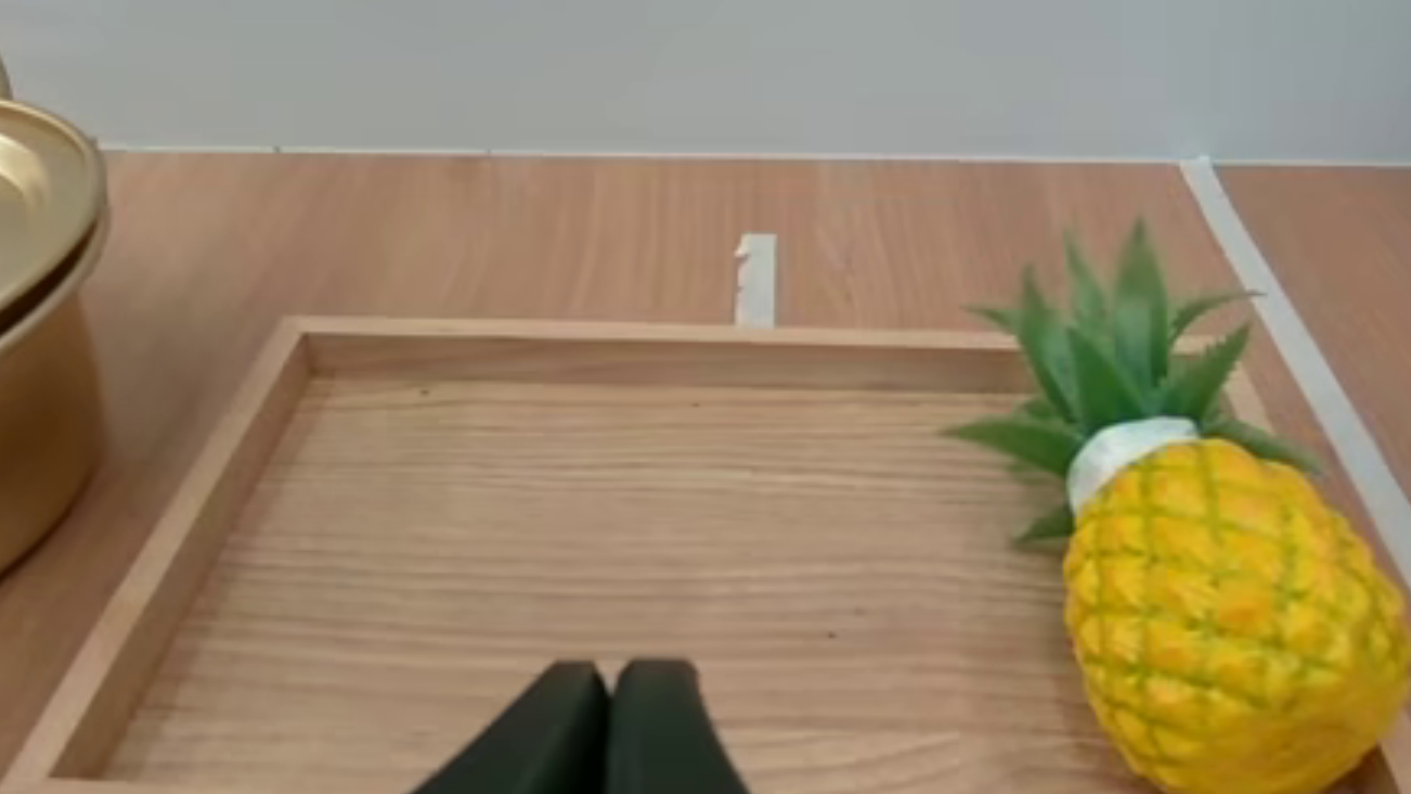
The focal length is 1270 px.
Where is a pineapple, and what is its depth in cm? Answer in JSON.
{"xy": [1240, 629], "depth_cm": 20.8}
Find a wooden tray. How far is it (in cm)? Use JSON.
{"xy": [430, 509], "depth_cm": 30.7}
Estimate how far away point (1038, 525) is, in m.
0.291
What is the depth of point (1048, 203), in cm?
45.2
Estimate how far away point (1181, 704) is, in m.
0.214
